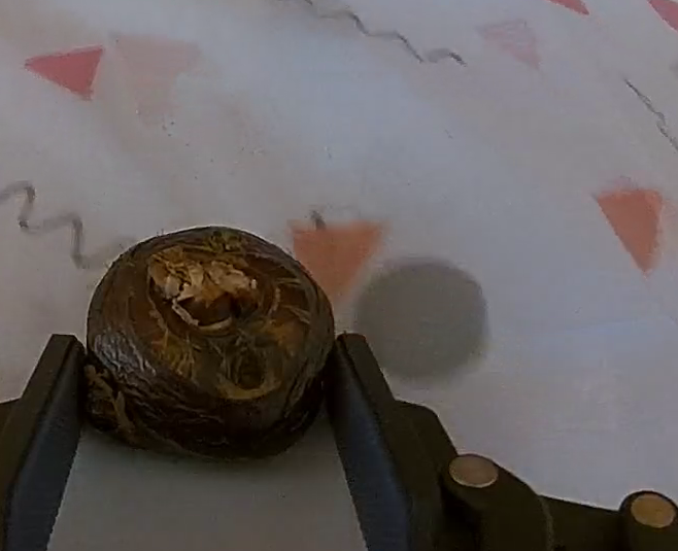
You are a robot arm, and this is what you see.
Tell me whether the surface at <305, 155> is closer to the camera than the dark brown wrinkled fruit at <207, 352>. (yes/no) No.
If I'm looking through this camera, how far away is the surface at <268, 359>? Answer in a sentence. I'd estimate 4.2 inches.
Find the distance between the surface at <183, 519> and the camera. Answer in a sentence. It's about 4.3 inches away.
For the log: distance between the surface at <268, 359> and the dark brown wrinkled fruit at <207, 352>? Answer in a sentence. They're about 0.4 inches apart.
